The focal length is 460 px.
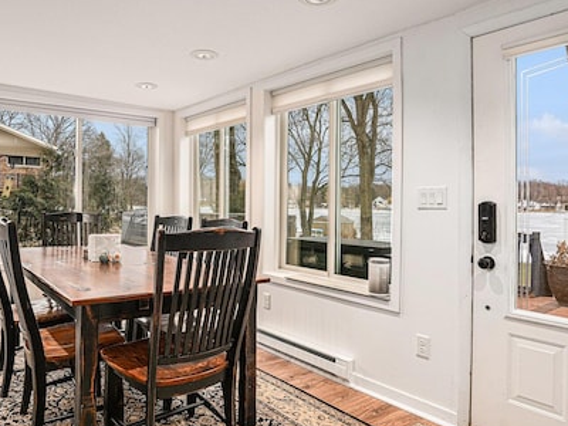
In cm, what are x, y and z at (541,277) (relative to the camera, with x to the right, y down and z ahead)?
(123, 31, 235)

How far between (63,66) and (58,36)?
0.68m

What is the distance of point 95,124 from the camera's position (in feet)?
15.4

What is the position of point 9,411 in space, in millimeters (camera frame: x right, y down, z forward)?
(-1518, 1093, 2412)

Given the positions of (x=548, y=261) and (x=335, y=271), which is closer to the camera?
(x=548, y=261)

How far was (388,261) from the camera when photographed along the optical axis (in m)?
3.07

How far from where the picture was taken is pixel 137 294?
73.9 inches

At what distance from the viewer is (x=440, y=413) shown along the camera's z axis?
2.64 metres

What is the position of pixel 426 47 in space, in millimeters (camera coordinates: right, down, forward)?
(809, -953, 2705)

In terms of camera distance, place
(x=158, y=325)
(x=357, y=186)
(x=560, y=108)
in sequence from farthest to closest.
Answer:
(x=357, y=186) > (x=560, y=108) > (x=158, y=325)

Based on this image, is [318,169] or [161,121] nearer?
[318,169]

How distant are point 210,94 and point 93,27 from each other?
5.85 feet

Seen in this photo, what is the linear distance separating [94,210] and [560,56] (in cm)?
418

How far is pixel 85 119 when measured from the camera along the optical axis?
4.58m

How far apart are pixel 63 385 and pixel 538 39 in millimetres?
3270

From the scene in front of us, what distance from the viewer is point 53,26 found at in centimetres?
261

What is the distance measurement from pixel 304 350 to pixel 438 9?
2.33m

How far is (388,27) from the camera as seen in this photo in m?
2.77

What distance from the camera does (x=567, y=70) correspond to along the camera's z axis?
225cm

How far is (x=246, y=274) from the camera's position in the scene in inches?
81.7

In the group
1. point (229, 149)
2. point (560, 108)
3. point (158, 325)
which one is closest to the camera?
point (158, 325)

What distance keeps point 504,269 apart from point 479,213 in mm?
299

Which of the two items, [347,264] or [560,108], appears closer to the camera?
[560,108]
